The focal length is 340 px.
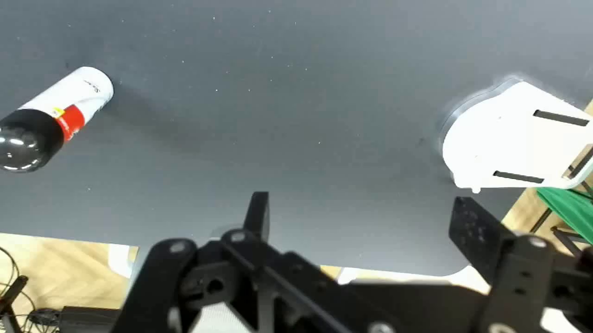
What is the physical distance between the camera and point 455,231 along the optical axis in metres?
0.157

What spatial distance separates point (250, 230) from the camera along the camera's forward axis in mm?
123

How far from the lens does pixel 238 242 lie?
11.2cm

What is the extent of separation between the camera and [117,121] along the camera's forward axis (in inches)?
19.67

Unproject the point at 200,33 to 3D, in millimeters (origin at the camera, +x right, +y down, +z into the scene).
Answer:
(-126, -174, 438)

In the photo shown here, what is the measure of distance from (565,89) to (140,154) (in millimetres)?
662

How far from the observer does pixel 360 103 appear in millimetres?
510

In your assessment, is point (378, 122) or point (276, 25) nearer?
point (276, 25)

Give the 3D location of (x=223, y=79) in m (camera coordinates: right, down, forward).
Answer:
(-0.105, -0.123, 0.474)

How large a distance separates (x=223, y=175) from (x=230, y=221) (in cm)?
10.8

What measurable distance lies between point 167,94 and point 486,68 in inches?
18.04

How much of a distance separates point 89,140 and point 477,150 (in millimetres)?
592

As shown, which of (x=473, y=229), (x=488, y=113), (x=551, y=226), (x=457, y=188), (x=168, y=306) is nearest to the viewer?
(x=168, y=306)

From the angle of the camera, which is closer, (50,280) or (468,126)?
(468,126)

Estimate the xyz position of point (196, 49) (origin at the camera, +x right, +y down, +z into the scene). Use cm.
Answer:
(-13.4, -15.7, 44.9)

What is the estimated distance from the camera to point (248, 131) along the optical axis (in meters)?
0.523

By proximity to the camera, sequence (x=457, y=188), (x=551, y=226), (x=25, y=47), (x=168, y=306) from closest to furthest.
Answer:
(x=168, y=306)
(x=25, y=47)
(x=457, y=188)
(x=551, y=226)

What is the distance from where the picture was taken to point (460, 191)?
0.625 metres

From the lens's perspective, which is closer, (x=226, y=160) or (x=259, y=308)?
(x=259, y=308)

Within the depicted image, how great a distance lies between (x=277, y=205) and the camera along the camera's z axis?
614mm

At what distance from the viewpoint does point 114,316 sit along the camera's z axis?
1994mm

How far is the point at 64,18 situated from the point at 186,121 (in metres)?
0.189

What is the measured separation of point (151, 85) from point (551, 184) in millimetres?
637
